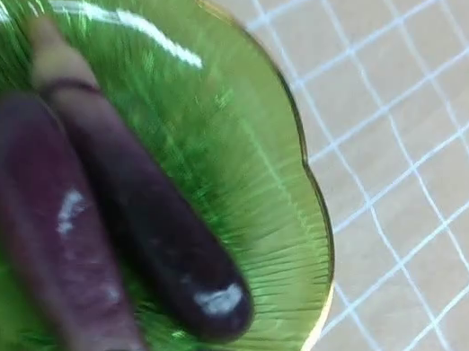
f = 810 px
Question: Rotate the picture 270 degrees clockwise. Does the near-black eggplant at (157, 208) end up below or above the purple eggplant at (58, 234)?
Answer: above

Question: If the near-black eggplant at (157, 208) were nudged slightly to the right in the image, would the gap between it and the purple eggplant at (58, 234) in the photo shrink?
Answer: no

